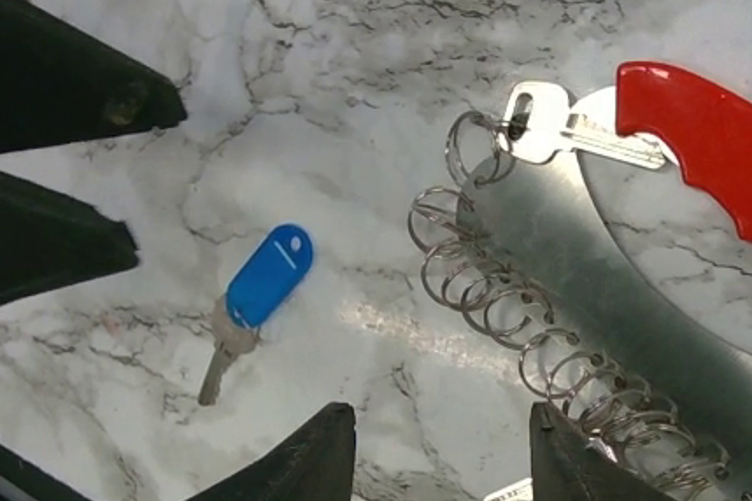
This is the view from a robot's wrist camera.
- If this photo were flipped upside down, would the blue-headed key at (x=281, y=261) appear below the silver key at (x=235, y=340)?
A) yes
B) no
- A)
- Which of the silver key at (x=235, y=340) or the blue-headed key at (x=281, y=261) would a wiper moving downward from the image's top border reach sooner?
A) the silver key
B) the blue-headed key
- B)
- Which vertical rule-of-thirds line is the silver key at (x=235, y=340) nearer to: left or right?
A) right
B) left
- B)
